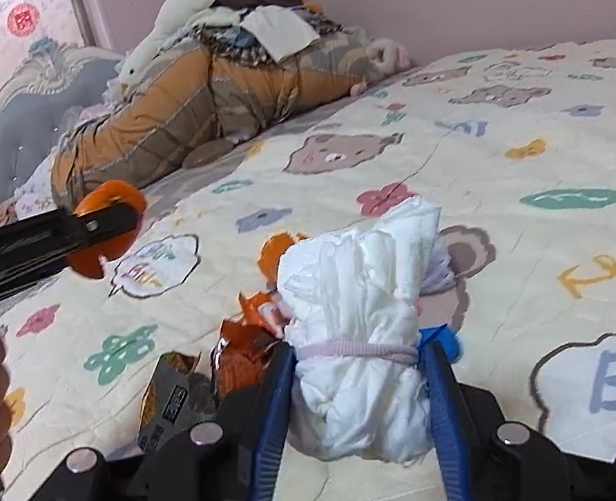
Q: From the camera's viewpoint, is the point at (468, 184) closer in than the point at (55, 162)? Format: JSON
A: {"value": true}
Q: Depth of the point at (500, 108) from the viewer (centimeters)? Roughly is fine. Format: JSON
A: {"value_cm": 71}
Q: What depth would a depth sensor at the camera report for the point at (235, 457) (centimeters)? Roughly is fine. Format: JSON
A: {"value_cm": 8}
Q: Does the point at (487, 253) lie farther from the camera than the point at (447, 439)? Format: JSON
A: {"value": true}
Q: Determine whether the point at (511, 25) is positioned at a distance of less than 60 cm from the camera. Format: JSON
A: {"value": false}
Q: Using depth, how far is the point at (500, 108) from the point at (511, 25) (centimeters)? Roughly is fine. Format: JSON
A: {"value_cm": 95}
